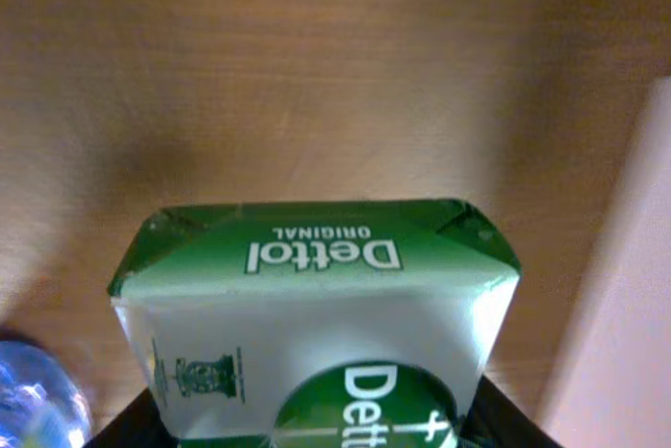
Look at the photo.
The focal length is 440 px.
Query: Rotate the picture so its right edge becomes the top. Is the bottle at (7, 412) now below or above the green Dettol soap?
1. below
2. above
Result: 1
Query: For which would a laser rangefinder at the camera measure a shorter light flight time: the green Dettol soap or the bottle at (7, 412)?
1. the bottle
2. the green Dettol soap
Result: 2
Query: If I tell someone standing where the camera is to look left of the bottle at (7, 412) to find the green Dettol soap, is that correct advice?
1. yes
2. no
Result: 2
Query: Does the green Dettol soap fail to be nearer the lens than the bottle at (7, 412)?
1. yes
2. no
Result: 2
